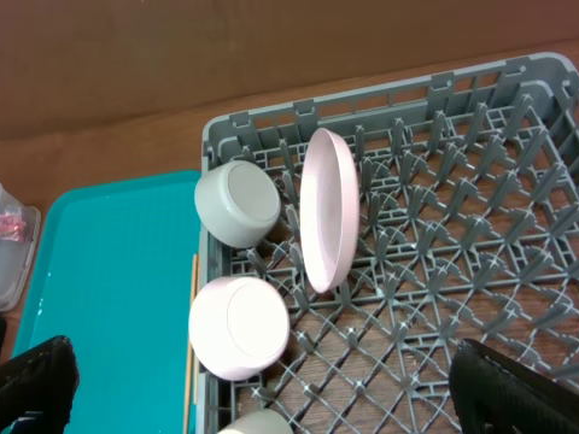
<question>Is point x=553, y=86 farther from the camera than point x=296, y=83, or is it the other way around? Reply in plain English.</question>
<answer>For point x=553, y=86 versus point x=296, y=83, the deeper object is point x=296, y=83.</answer>
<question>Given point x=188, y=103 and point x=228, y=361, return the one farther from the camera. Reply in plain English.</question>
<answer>Of the pair point x=188, y=103 and point x=228, y=361, the one farther out is point x=188, y=103.</answer>
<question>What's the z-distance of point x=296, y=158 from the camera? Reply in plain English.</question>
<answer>From where the picture was taken, point x=296, y=158 is about 622 mm away.</answer>
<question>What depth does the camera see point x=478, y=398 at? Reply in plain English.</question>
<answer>Looking through the camera, point x=478, y=398 is about 87 mm away.</answer>
